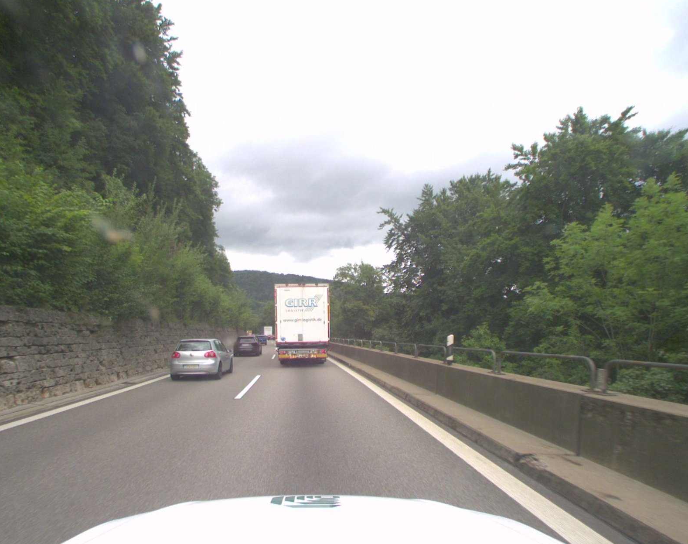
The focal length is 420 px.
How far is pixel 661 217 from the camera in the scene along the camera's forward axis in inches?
638

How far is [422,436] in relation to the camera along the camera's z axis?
622cm

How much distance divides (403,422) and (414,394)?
250 cm

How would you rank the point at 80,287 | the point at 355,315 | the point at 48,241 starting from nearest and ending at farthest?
1. the point at 48,241
2. the point at 80,287
3. the point at 355,315

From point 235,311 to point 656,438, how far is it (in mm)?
47299

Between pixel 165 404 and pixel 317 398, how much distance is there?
11.7ft

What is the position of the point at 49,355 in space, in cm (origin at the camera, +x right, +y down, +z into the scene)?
(-760, 207, 997)

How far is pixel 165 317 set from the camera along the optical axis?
20.6 meters

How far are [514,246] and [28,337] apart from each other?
22680 millimetres

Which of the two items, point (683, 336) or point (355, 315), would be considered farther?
point (355, 315)

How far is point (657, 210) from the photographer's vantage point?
47.9ft

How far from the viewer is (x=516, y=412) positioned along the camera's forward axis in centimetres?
629

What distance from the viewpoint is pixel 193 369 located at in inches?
502

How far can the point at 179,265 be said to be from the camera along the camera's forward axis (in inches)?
769

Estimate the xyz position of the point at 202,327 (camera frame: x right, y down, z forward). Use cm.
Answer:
(-1031, 395, 2940)

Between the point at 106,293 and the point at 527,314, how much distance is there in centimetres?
1963

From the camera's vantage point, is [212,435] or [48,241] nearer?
[212,435]

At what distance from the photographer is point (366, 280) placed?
55.6 metres

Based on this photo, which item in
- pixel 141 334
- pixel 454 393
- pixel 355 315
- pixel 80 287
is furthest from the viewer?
pixel 355 315

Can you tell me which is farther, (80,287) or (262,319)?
(262,319)

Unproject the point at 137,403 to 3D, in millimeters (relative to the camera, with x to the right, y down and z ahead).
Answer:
(-4801, 2983, 9045)

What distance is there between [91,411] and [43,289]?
14.1 feet

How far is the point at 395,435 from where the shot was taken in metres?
6.18
